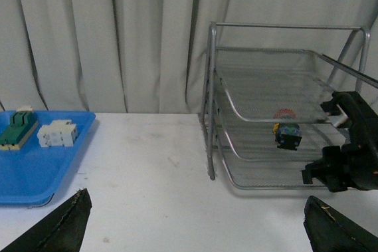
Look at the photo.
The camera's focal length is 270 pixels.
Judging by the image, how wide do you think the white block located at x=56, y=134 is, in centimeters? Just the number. 8
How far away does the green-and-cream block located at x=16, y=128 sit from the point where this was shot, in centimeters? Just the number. 61
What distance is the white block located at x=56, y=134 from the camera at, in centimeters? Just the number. 58
